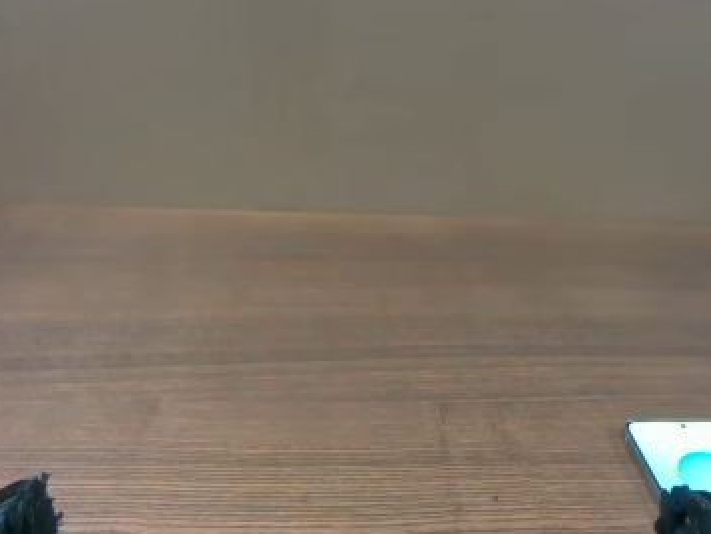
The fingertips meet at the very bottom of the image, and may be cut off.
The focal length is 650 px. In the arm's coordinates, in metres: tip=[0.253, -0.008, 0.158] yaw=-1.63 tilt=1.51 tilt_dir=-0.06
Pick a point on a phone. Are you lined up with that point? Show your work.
Phone: pixel (700, 455)
Going straight down, the gripper lands: below the picture
Error right in the picture ≈ 0.188 m
Error up in the picture ≈ 0.197 m
Picture right, in the arm's axes = (cos(yaw), sin(yaw)) = (cos(-1.63), sin(-1.63)) = (-0.059, -0.998)
Picture up, in the arm's axes = (-sin(yaw), cos(yaw)) = (0.998, -0.059)
Move = error right × picture right + error up × picture up = 0.188 × (-0.059, -0.998) + 0.197 × (0.998, -0.059) = (0.186, -0.199) m
Goal = tip + move = (0.253, -0.008) + (0.186, -0.199) = (0.439, -0.207) m
Length of the move = √(0.186² + (-0.199)²) = 0.272 m
Lined up (within 0.02 m)? 0.272 ≥ 0.02, so no
